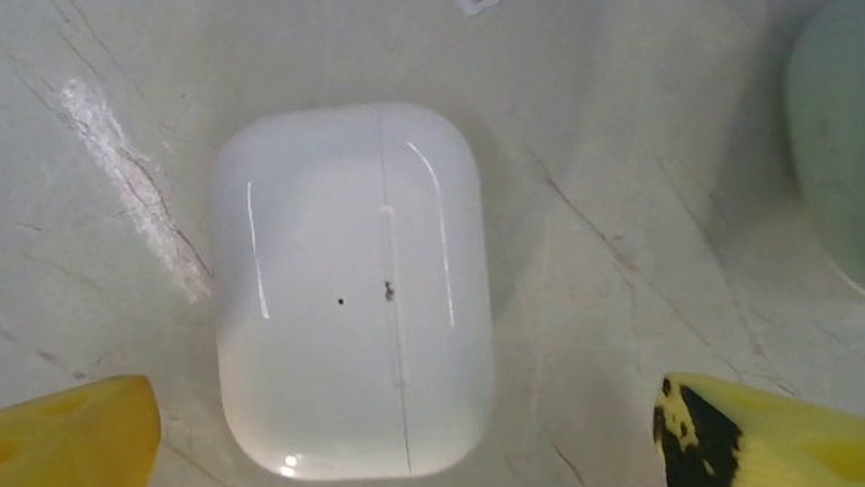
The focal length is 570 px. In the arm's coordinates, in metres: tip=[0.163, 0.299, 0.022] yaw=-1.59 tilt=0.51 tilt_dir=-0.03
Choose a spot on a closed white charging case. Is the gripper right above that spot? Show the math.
Closed white charging case: at (352, 290)
Where the gripper would land: (405, 405)
Offset right in the picture ≈ -0.008 m
Offset up in the picture ≈ 0.020 m
Picture right, in the arm's axes = (cos(yaw), sin(yaw)) = (cos(-1.59), sin(-1.59)) = (-0.019, -1.000)
Picture up, in the arm's axes = (-sin(yaw), cos(yaw)) = (1.000, -0.019)
Move = offset right × picture right + offset up × picture up = -0.008 × (-0.019, -1.000) + 0.020 × (1.000, -0.019) = (0.020, 0.008) m
New position = tip + move = (0.163, 0.299) + (0.020, 0.008) = (0.183, 0.307) m
Distance to move = √(0.020² + 0.008²) = 0.022 m
Lined up (within 0.02 m)? 0.022 ≥ 0.02, so no
